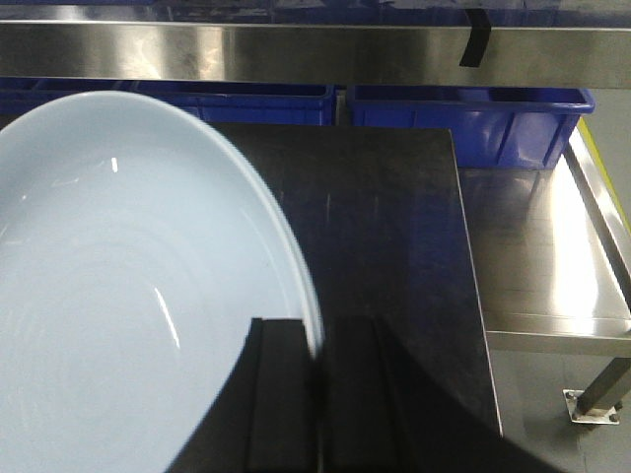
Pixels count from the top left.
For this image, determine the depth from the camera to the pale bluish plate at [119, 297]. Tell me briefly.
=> Approximately 17.2 cm.
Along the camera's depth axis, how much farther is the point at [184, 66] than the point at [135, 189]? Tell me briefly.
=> Around 30.2 cm, I think.
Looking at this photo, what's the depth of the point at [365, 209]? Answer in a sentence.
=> The camera is 42.3 cm from the point at [365, 209].
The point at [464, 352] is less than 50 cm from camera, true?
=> yes
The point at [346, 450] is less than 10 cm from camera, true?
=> yes
